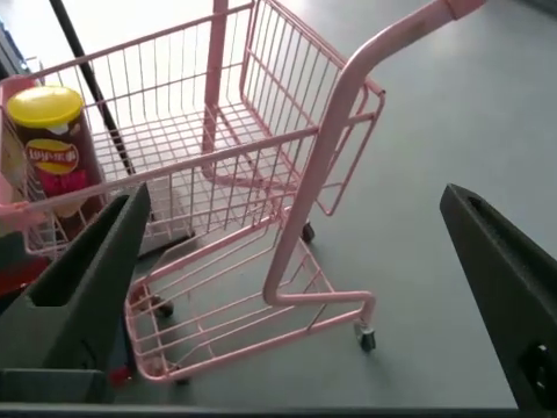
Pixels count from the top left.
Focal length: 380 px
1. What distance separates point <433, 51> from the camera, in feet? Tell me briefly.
Approximately 7.3 feet.
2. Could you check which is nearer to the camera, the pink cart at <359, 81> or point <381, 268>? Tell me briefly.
The pink cart at <359, 81>, I think.
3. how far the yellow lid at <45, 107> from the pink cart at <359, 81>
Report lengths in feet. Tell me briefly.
Straight line: 1.0 feet.
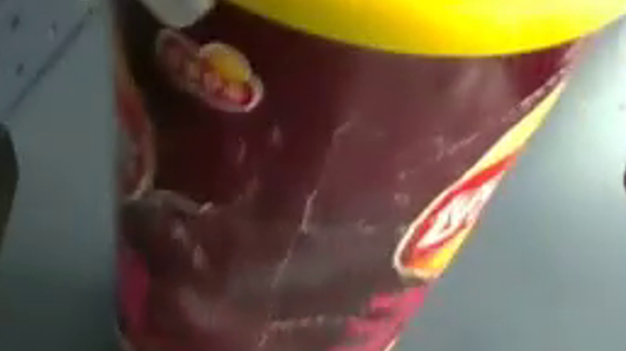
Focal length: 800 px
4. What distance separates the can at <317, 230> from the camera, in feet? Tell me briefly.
Approximately 0.3 feet.
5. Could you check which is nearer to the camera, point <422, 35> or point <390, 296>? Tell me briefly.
Point <422, 35>, I think.
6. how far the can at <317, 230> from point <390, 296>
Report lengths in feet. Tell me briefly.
Straight line: 0.1 feet.
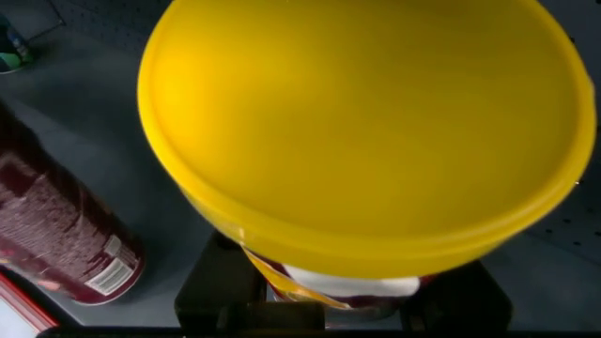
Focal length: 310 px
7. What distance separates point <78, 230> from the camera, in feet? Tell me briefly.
Approximately 0.6 feet.
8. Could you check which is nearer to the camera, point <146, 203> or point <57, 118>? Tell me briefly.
Point <146, 203>, I think.
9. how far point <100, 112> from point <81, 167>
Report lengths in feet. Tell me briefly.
Straight line: 0.3 feet.
